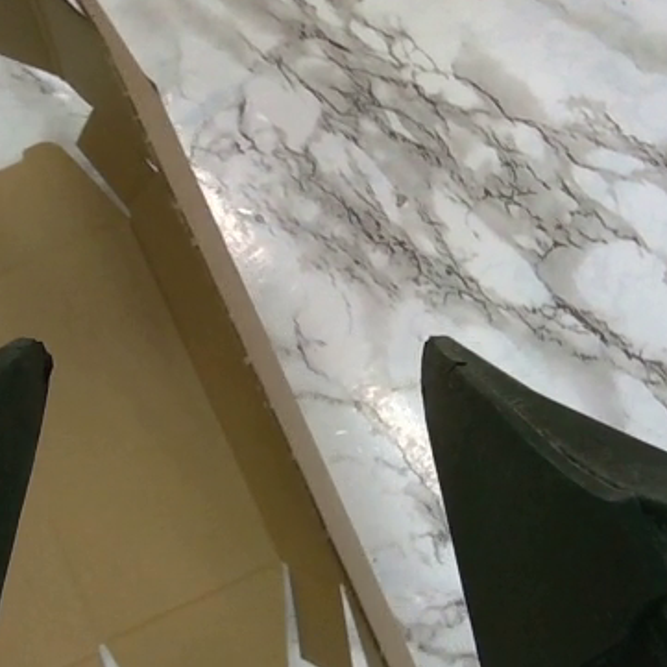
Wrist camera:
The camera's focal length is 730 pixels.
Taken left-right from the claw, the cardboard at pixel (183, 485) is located 2.8 cm to the left.
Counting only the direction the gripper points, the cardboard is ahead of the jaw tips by 5.3 cm.
